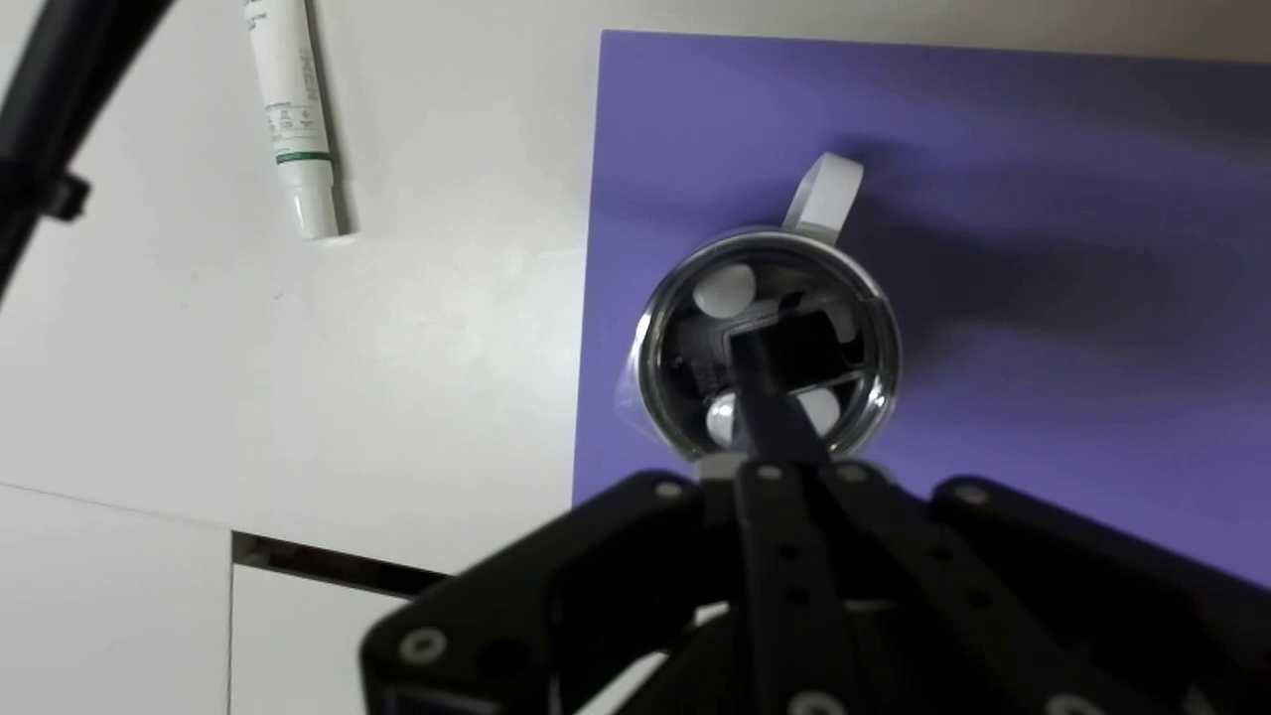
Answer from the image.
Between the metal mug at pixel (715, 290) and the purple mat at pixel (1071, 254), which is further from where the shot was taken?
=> purple mat
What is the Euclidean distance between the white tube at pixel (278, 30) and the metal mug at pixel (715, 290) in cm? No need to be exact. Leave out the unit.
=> 23
